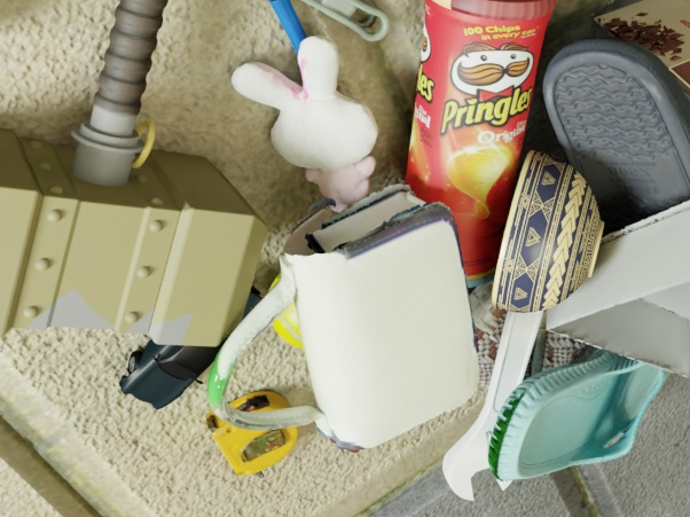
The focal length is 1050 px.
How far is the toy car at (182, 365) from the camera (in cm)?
72.7
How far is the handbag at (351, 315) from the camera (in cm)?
66.9
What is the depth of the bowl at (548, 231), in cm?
73.0
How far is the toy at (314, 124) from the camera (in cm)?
68.6
